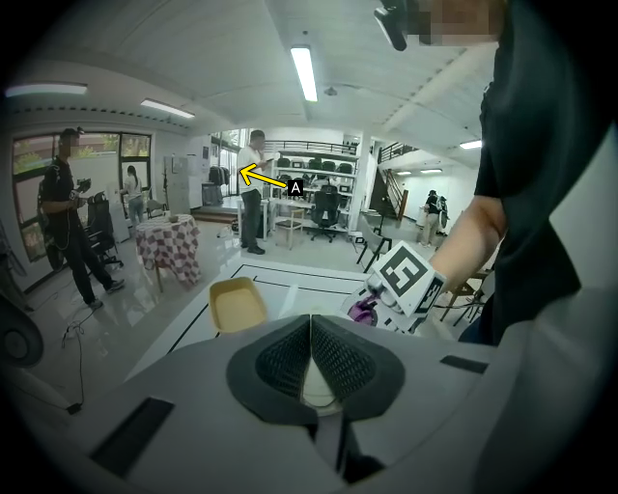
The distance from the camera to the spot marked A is six feet.
